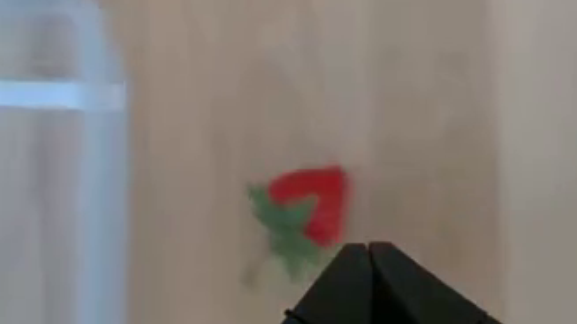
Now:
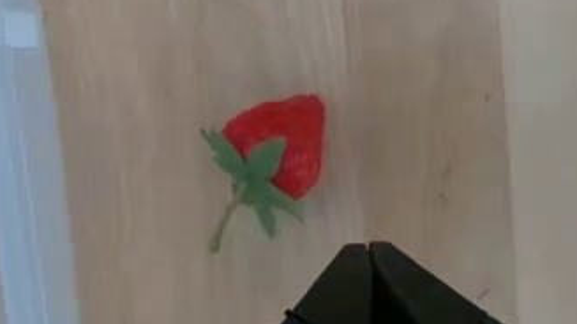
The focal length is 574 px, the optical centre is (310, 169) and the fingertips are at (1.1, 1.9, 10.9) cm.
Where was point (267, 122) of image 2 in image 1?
[304, 182]
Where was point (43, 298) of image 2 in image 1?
[97, 318]
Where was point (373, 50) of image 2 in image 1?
[392, 136]
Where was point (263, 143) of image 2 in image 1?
[300, 198]
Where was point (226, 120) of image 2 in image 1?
[270, 179]
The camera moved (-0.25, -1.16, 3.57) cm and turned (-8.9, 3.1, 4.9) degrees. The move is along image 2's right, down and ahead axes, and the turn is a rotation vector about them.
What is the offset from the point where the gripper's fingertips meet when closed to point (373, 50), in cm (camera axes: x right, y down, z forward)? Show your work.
Match in image 1: (392, 136)
Lens distortion: small
Without the rotation = (392, 136) rotated by (8.9, -3.1, -4.9) degrees = (355, 40)
Parallax in x = 355 - 373 = -18 px
Pixels from centre = 355 - 310 = 45 px
Depth = (focal length · move right - pixels from centre · move ahead) / parallax = (574 · (-0.25) - 45 · 3.57) / (-18) = (-143.5 - 160.65) / (-18) = -304.15 / (-18) = 16.9 cm
Right of the camera = (x - centre x) · depth / focal length = (373 - 310) · 16.9 / 574 = 1.9 cm
Down from the camera = (y - centre y) · depth / focal length = (50 - 169) · 16.9 / 574 = -3.5 cm
Offset = (right, down, depth) - fingertips = (1.9, -3.5, 16.9) - (1.1, 1.9, 10.9) = (0.8, -5.4, 6.0) cm
If I closed now, would that point be between the fingertips? no
